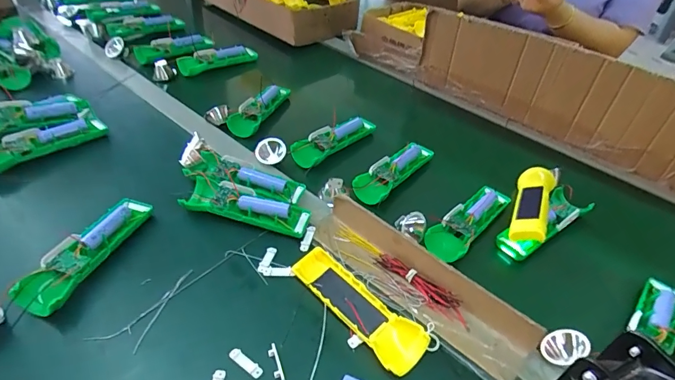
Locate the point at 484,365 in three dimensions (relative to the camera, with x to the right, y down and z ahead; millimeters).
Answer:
(146, 174, 416)

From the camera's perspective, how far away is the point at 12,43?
2.799 feet

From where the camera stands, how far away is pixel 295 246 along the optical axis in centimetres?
52.1

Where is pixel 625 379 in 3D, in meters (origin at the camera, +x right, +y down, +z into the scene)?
(0.202, 0.133, 0.294)

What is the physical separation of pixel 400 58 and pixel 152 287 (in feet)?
2.378

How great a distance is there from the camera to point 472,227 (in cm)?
54.8

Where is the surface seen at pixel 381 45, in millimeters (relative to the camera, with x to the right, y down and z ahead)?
(102, -334, 967)

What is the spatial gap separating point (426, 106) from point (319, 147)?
1.264ft

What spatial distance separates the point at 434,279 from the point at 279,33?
32.86 inches

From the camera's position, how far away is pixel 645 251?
72.6cm

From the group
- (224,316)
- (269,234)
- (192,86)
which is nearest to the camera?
(224,316)

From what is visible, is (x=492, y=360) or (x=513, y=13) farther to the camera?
(x=513, y=13)

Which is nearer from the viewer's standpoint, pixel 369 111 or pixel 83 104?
pixel 83 104

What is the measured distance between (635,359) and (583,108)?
0.543 m

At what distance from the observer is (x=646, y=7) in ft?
3.776

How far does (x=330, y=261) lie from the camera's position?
49.7 centimetres

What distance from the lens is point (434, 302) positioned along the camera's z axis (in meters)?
0.462

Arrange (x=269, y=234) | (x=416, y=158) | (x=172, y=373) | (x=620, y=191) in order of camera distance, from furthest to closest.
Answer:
(x=620, y=191)
(x=416, y=158)
(x=269, y=234)
(x=172, y=373)

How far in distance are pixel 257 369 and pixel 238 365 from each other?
0.019m

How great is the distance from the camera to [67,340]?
1.390ft

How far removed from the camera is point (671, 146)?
660mm

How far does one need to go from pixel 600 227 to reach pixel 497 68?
344 millimetres
